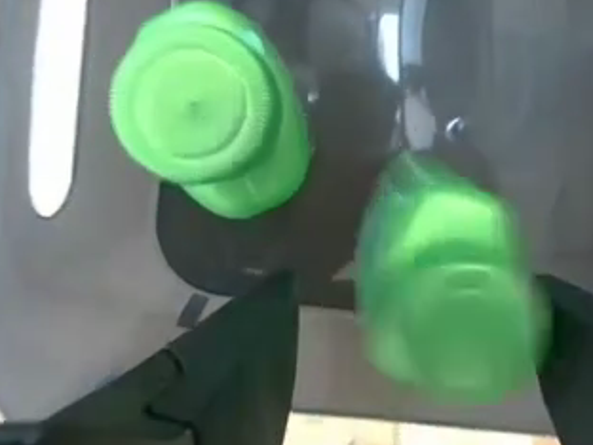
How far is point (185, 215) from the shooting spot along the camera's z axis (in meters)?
0.188

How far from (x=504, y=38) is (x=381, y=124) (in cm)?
4.5

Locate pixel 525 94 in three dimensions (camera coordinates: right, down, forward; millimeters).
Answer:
(69, -39, 179)

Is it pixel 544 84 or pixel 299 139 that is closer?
pixel 299 139

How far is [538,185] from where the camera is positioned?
0.601ft

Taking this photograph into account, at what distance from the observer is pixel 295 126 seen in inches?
3.98

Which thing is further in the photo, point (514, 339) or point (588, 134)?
point (588, 134)

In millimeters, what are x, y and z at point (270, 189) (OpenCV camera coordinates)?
(-4, -6, 102)

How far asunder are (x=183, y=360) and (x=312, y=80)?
122 mm

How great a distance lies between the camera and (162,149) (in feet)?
0.272

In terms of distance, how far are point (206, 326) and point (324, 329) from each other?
0.112 metres

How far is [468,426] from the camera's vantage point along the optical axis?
0.648ft

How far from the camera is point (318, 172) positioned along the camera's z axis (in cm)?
18.5

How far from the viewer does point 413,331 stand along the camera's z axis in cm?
9.1

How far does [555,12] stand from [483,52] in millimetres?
25

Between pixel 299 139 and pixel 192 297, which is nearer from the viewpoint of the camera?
pixel 299 139

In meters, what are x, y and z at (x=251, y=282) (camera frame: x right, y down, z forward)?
(-0.013, 0.018, 0.191)

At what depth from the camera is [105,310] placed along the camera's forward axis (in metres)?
0.194

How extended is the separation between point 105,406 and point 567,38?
0.547 ft

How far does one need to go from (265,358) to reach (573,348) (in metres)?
0.043

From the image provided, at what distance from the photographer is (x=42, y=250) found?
0.124 m
